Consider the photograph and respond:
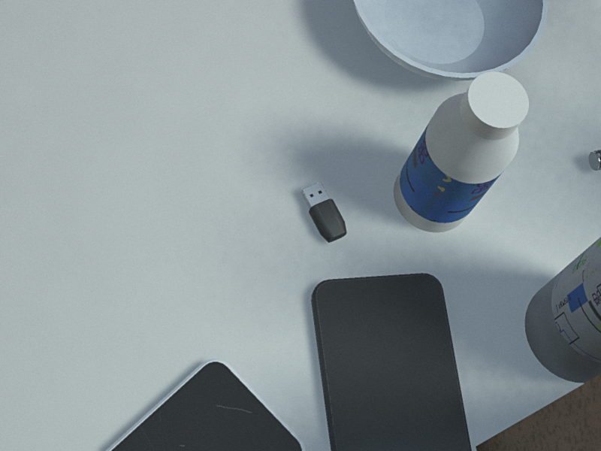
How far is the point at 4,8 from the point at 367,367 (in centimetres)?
29.0

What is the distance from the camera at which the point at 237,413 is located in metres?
0.544

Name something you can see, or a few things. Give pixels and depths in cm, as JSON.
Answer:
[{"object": "USB stick", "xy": [324, 213], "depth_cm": 59.0}]

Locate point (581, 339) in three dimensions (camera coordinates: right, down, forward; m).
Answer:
(0.141, 0.057, 0.540)

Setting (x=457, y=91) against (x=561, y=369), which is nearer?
(x=561, y=369)

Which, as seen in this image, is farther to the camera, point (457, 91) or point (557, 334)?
point (457, 91)

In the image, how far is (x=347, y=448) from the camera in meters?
0.546

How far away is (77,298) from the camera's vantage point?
561mm

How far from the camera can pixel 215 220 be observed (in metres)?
0.589

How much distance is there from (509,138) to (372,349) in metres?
0.133

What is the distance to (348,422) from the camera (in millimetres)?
551

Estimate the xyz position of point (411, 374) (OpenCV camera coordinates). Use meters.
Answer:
(0.058, 0.078, 0.566)

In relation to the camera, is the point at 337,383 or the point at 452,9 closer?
the point at 337,383

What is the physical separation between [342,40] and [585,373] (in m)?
0.239

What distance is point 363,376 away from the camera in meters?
0.561

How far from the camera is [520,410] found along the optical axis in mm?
577

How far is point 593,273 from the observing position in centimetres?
51.0

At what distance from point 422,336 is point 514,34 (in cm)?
19.7
